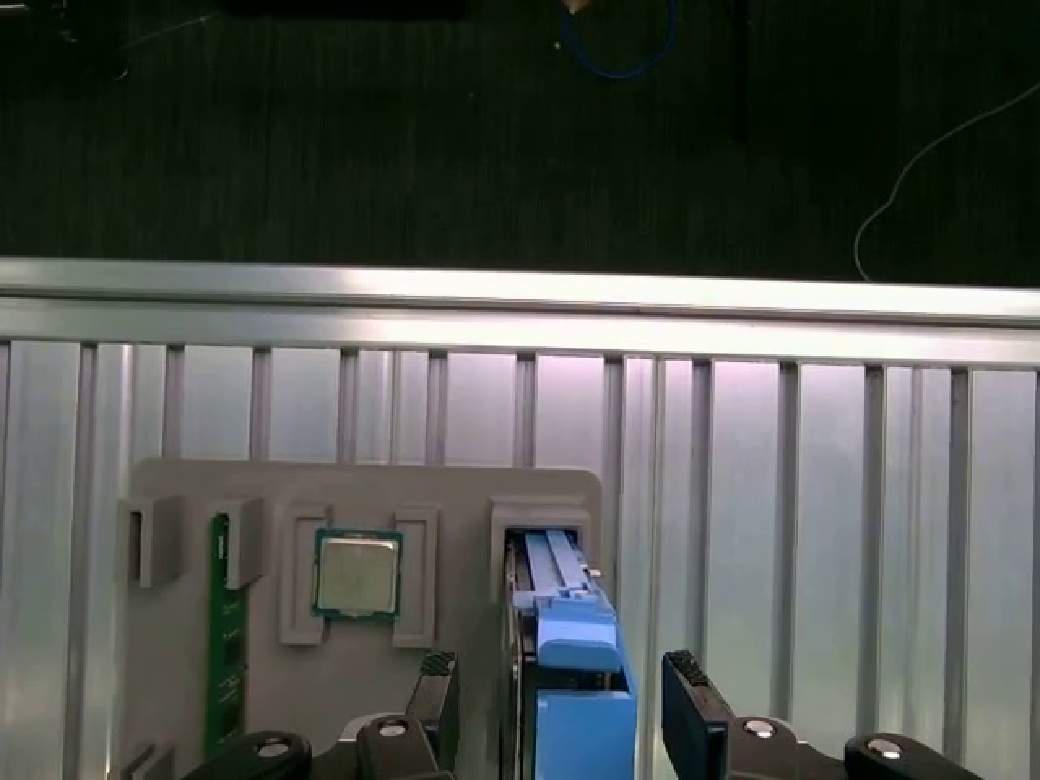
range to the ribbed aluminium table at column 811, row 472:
29.1 centimetres.
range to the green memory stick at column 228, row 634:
26.3 centimetres.
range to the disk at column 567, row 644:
12.8 centimetres.
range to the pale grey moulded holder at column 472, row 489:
28.0 centimetres.
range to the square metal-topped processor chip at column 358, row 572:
26.6 centimetres.
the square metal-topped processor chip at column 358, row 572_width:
3.6 centimetres.
